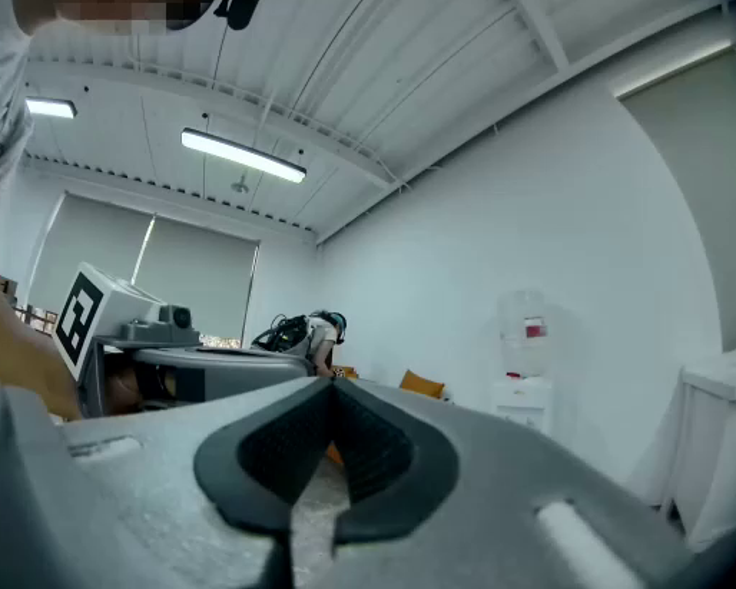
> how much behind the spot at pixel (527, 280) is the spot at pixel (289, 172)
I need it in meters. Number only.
0.45
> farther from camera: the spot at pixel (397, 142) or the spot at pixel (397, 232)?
spot at pixel (397, 232)
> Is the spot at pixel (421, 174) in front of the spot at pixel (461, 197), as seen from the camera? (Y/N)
N
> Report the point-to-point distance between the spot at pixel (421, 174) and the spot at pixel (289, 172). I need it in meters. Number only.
1.42
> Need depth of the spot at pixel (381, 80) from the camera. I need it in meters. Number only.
1.25
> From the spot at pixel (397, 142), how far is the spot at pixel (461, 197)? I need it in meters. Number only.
0.87
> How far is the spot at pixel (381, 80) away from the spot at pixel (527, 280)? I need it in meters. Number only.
1.84
